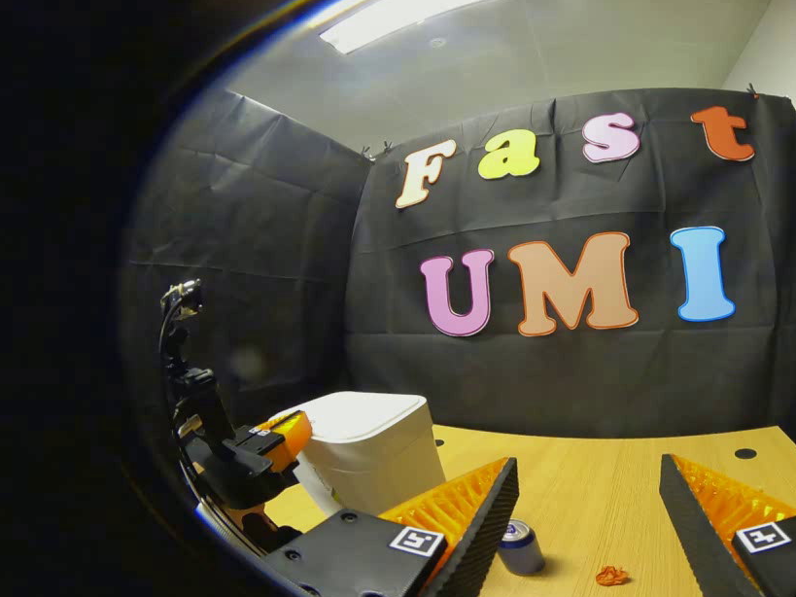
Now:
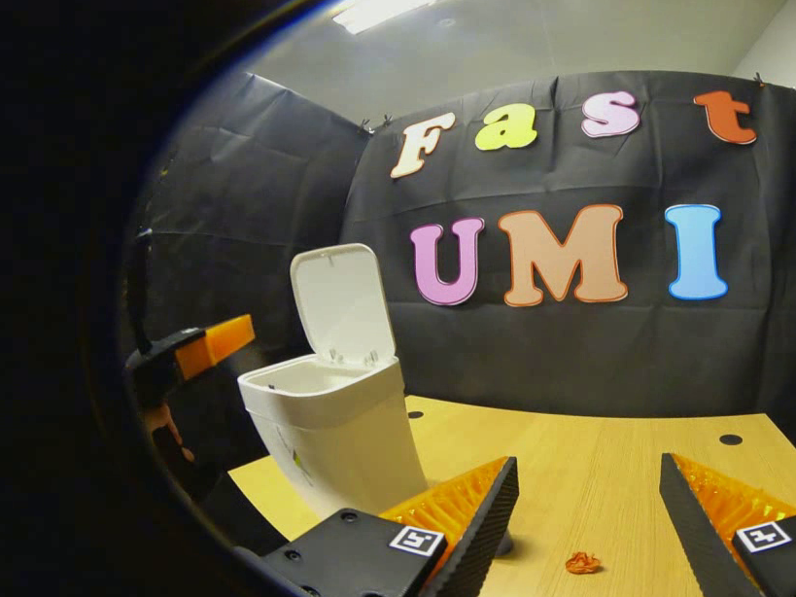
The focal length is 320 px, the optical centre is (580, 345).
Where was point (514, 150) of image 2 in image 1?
[518, 178]
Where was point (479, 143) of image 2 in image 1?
[482, 172]
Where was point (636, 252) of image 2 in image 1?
[644, 277]
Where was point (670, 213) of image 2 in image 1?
[675, 237]
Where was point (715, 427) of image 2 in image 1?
[730, 442]
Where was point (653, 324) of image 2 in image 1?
[665, 347]
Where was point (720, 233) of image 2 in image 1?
[725, 254]
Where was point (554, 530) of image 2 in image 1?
[582, 546]
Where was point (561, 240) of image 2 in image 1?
[570, 269]
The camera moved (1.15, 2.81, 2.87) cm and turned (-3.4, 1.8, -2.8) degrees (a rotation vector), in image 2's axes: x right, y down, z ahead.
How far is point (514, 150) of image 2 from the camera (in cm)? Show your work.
Match in image 1: (518, 178)
Lens distortion: too large to triangulate
Depth by eye ≈ 86.5 cm
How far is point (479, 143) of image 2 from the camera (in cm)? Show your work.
Match in image 1: (482, 172)
Lens distortion: too large to triangulate
Depth by eye ≈ 89.0 cm
